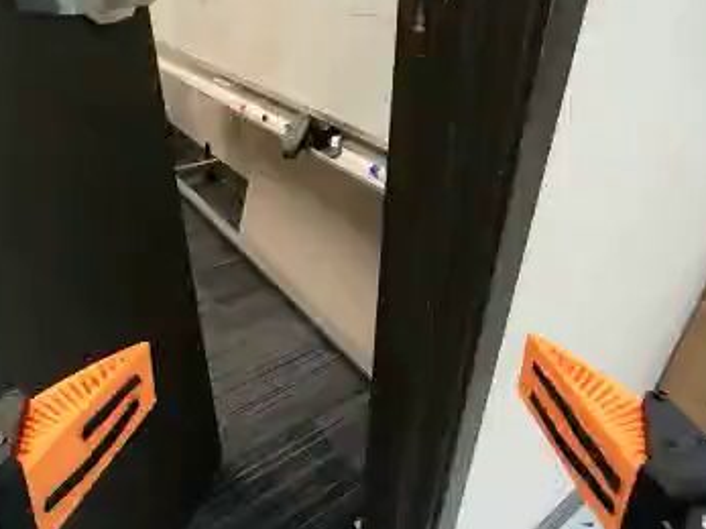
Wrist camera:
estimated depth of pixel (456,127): 35 cm.
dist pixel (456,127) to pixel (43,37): 41 cm.
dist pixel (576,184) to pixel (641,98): 9 cm.
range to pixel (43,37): 45 cm.
